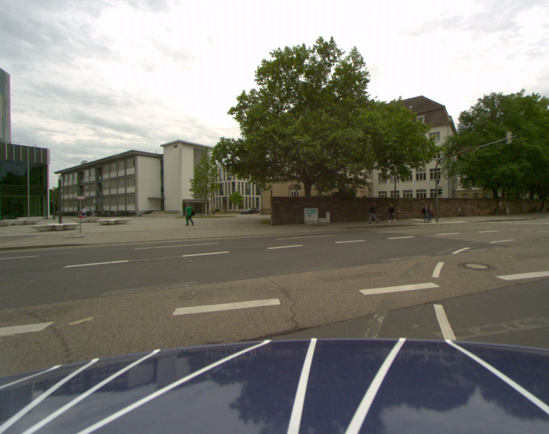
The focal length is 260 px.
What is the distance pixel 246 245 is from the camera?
40.6ft

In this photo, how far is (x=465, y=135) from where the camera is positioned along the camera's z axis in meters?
30.9

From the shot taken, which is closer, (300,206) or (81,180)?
(300,206)

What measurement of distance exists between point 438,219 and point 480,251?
1723cm

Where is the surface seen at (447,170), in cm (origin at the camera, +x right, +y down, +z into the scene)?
(2886, -764, 3925)

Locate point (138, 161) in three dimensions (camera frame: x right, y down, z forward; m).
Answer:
(-22.88, -9.60, 49.10)

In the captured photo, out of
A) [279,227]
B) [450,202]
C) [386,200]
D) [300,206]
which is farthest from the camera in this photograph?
[450,202]

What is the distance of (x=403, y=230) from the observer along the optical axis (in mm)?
14987

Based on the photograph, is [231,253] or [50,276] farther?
[231,253]

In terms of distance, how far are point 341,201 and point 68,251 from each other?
18352 millimetres

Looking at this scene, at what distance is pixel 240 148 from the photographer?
2251 centimetres

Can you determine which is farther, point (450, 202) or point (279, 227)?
point (450, 202)

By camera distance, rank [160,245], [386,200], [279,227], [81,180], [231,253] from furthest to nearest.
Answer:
[81,180] > [386,200] > [279,227] > [160,245] > [231,253]

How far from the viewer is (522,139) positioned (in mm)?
26587

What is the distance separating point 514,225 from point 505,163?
61.8ft

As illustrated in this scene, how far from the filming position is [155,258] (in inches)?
384

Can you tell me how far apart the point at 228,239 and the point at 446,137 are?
4162 centimetres

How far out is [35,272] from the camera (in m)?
8.34

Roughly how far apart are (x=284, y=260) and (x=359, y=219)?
17650 mm

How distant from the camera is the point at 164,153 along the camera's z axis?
50571 mm

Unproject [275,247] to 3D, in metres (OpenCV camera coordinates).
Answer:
(0.13, 1.28, 11.22)

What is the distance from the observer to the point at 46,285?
21.8 feet

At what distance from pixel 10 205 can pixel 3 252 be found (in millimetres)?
34475
